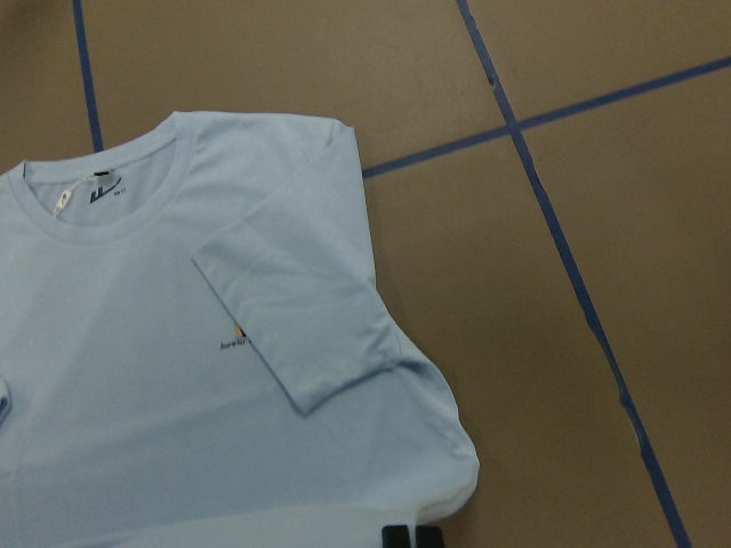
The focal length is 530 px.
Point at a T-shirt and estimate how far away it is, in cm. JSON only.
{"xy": [209, 364], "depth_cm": 46.2}
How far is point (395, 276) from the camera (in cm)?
47.1
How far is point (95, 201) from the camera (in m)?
0.518
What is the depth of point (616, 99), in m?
0.496
